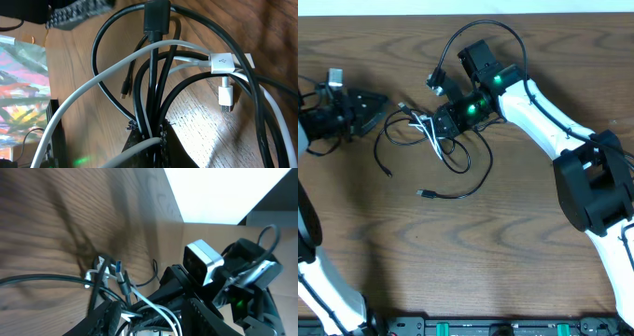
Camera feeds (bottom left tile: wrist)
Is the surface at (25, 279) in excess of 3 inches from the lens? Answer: Yes.
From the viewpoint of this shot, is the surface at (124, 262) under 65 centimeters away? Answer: Yes.
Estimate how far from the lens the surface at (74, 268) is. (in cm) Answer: About 18.0 centimeters.
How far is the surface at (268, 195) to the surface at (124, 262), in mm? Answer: About 759 millimeters.
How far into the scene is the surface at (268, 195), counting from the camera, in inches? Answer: About 27.0 inches.
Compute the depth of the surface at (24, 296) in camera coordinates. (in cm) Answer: About 12.9 centimeters.
